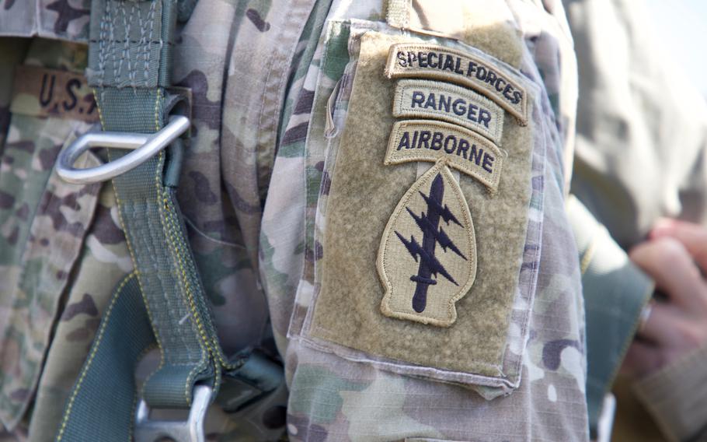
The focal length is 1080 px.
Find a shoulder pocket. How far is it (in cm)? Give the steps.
Location: (426, 212)
Edge pixels: (426, 37), (426, 377)
Size in the image = 377 - 37 = 340 px
Physical size ≈ 17.6 cm
Distance = focal length × physical size / size in the image = 1080 × 17.6 / 340 = 55.9 cm
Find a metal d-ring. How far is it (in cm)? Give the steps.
Location: (117, 142)
Edge pixels: (57, 171), (187, 128)
Size in the image = √((187 - 57)² + (171 - 128)²) = 137 px
Physical size ≈ 7.5 cm
Distance = focal length × physical size / size in the image = 1080 × 7.5 / 137 = 59.1 cm
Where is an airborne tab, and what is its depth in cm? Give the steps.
Location: (445, 148)
Edge pixels: (391, 134), (503, 163)
Size in the image = √((503 - 391)² + (163 - 134)²) = 116 px
Physical size ≈ 6.0 cm
Distance = focal length × physical size / size in the image = 1080 × 6.0 / 116 = 55.9 cm
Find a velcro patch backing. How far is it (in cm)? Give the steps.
Location: (369, 221)
Edge pixels: (378, 34), (444, 380)
Size in the image = √((444 - 378)² + (380 - 34)²) = 352 px
Physical size ≈ 18.2 cm
Distance = focal length × physical size / size in the image = 1080 × 18.2 / 352 = 55.8 cm
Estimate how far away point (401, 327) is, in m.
0.56
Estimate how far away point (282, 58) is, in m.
0.60
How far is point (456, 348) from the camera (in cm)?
55.5
